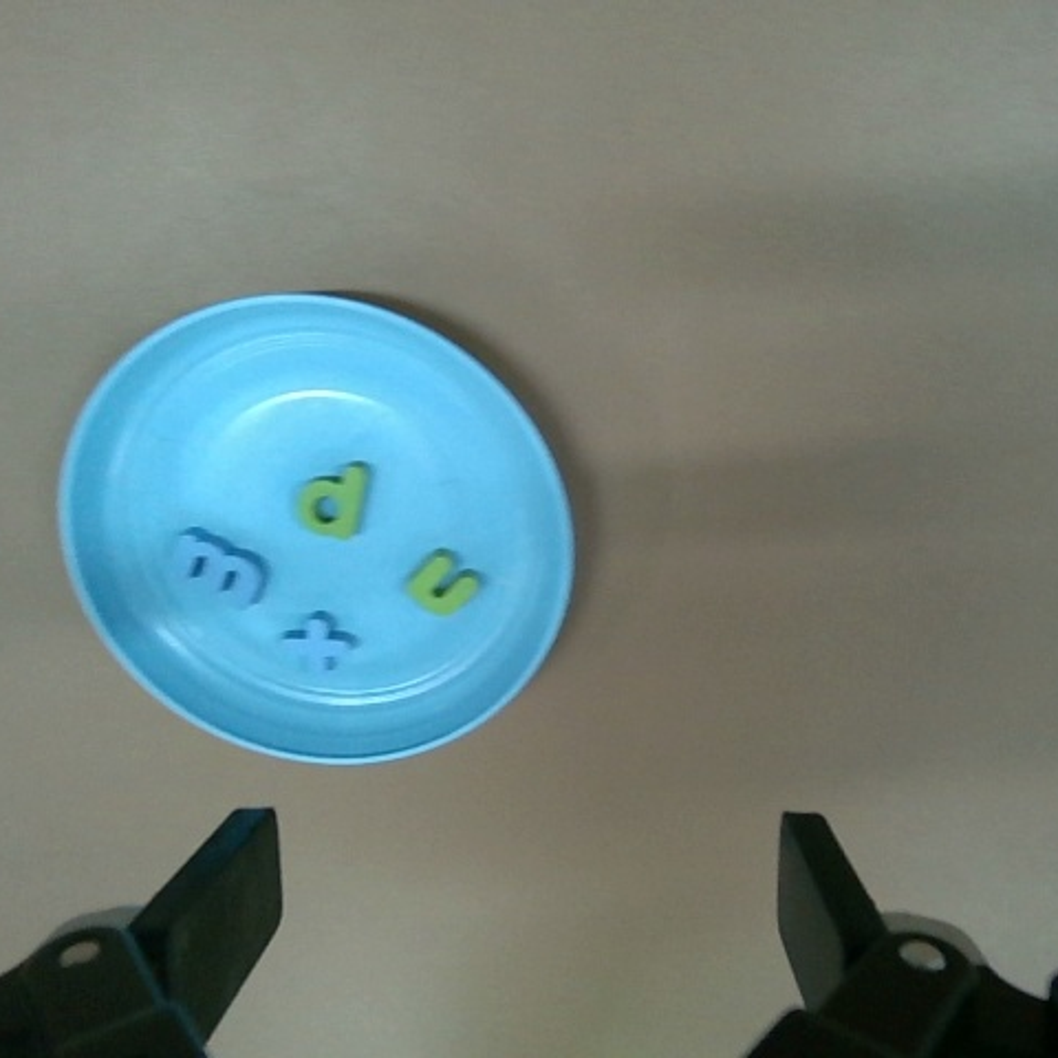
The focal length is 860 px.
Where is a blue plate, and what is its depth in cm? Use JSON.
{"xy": [318, 578], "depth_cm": 36.3}
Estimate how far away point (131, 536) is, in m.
0.349
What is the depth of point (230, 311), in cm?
30.2
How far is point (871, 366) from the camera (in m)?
0.342
